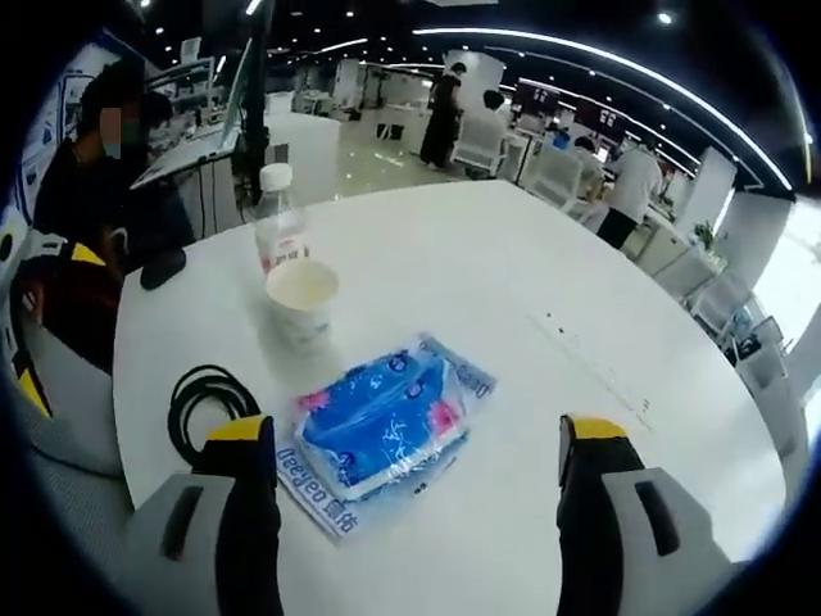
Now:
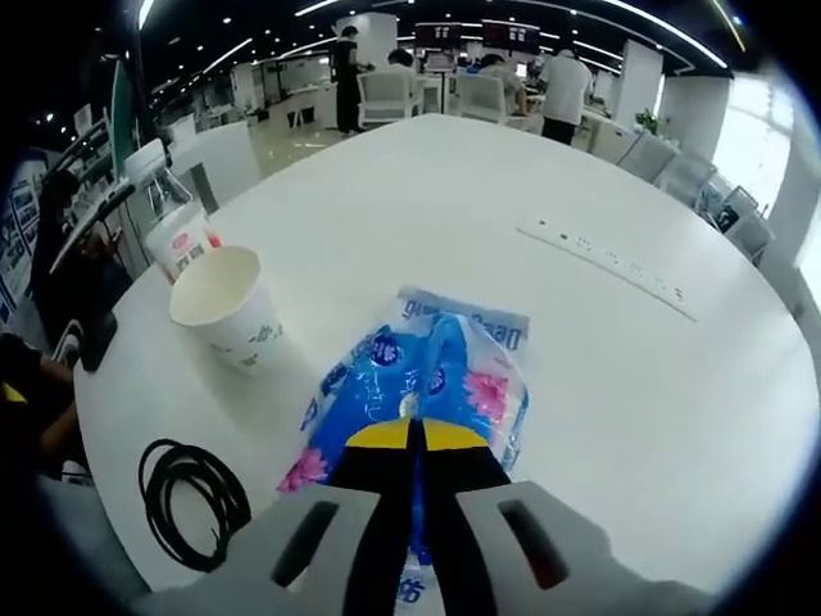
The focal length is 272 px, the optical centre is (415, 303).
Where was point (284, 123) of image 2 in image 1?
[372, 131]
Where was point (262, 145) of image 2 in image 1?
[346, 145]
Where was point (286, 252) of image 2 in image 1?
[348, 271]
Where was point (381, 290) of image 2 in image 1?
[407, 326]
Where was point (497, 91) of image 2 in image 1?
[574, 172]
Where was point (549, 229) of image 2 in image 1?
[552, 321]
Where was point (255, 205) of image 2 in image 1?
[333, 219]
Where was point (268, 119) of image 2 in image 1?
[358, 122]
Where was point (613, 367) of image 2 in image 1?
[551, 439]
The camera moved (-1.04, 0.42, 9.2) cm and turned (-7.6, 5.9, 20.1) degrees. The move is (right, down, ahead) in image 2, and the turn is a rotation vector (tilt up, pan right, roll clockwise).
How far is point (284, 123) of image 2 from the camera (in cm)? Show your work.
Same point in image 1: (372, 131)
Lens distortion: too large to triangulate
Depth ≈ 377.4 cm
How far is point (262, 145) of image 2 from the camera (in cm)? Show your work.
Same point in image 1: (346, 145)
Lens distortion: too large to triangulate
Depth ≈ 319.1 cm
